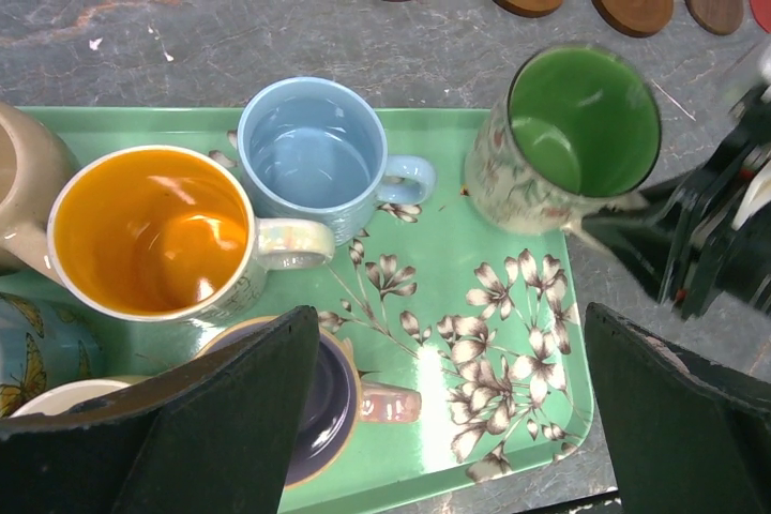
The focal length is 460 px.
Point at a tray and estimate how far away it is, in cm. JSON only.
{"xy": [499, 379], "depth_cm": 39.0}
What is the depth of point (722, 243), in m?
0.22
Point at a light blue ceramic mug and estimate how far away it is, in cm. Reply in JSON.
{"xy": [322, 171], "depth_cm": 36.9}
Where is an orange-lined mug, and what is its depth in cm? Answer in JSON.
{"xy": [162, 248], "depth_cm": 31.5}
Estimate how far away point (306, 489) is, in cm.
33.0
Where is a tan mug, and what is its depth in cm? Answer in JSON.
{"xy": [35, 166], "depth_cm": 24.1}
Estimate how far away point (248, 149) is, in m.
0.29
